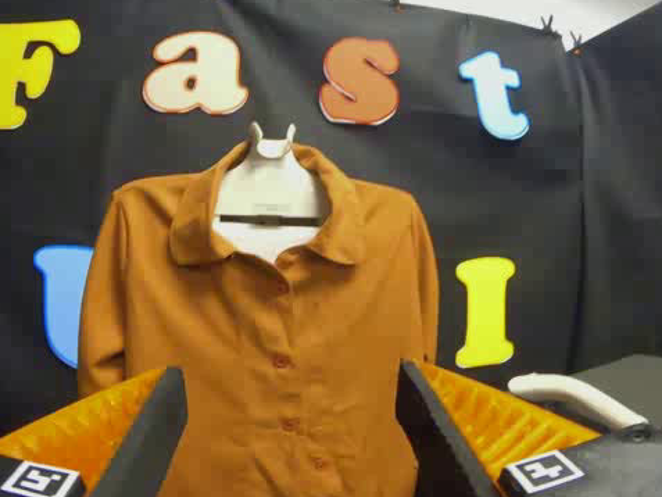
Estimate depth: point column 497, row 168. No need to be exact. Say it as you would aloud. one thousand eighty-nine millimetres
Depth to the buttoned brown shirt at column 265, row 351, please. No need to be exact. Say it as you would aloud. five hundred two millimetres
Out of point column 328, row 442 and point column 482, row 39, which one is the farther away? point column 482, row 39
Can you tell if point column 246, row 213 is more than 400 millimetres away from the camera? yes
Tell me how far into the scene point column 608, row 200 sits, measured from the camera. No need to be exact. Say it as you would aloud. one thousand one hundred thirteen millimetres
